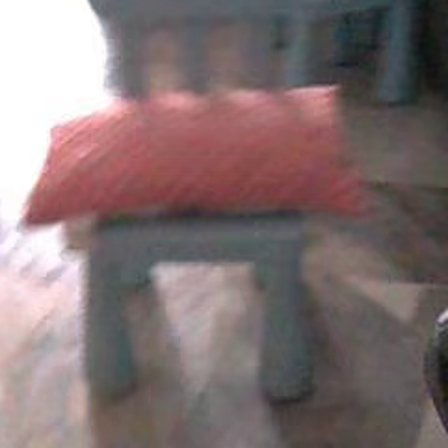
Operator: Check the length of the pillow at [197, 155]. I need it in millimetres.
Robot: 395
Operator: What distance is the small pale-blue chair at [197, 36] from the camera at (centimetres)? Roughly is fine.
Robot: 111
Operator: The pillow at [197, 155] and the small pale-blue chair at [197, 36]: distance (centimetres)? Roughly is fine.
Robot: 24
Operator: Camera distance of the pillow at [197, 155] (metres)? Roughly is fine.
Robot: 0.98
